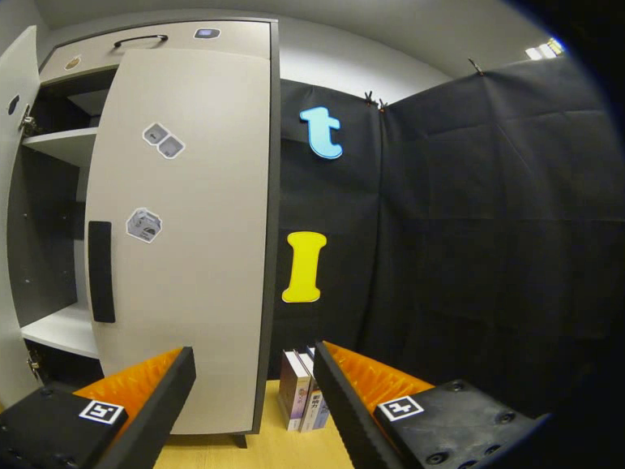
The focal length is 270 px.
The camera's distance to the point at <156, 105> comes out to 290 millimeters.
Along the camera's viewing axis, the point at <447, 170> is 908 millimeters out.
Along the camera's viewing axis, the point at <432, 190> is 972 millimeters out.
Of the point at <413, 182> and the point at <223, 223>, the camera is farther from the point at <413, 182>.
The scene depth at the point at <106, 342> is 262 millimeters.
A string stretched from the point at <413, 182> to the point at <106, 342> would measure 1173 millimeters.
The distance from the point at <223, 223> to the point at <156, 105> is 232 millimeters.
